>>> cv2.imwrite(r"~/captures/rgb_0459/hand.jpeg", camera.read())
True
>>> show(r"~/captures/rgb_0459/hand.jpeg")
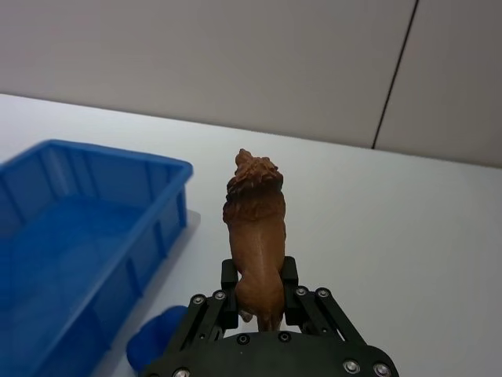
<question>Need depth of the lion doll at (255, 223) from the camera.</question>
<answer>About 0.161 m from the camera.</answer>
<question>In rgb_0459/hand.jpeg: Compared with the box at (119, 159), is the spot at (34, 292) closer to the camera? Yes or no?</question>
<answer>yes</answer>
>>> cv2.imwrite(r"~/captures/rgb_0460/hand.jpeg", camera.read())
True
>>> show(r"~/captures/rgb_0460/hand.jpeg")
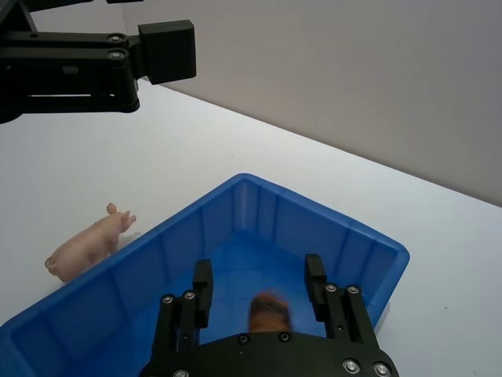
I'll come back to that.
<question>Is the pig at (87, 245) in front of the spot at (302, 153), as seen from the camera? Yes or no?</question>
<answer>yes</answer>
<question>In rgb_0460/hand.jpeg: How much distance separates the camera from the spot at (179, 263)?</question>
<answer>Estimated at 0.288 m.</answer>
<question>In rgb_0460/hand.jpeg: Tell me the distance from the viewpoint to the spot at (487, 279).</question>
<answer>0.317 m.</answer>
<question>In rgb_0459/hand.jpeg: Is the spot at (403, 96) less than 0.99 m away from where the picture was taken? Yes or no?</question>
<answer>yes</answer>
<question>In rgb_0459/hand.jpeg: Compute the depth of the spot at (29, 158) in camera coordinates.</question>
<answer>Looks like 0.317 m.</answer>
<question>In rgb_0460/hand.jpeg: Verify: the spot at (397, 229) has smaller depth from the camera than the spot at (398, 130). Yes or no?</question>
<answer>yes</answer>
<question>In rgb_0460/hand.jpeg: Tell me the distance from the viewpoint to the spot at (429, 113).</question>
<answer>About 0.418 m from the camera.</answer>
